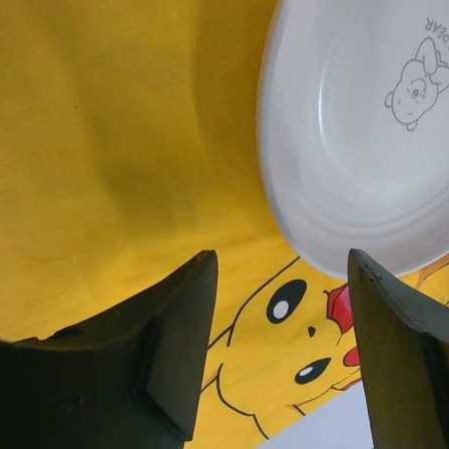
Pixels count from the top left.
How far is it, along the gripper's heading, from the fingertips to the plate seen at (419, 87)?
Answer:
3.3 inches
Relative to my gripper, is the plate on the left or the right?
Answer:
right
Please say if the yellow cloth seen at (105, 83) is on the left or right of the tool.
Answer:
left
